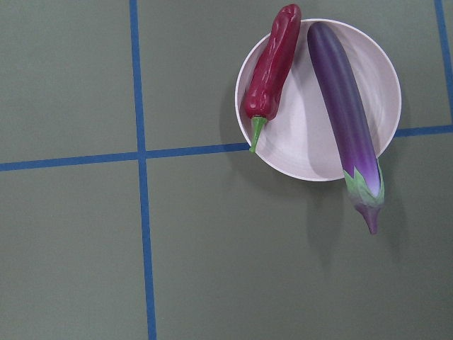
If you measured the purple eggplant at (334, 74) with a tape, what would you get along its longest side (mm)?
244 mm
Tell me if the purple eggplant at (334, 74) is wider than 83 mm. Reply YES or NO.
NO
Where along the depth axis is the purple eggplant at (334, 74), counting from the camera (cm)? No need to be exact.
38 cm
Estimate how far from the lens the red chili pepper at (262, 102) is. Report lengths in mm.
376 mm
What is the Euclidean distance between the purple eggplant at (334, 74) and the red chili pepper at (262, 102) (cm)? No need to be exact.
9 cm
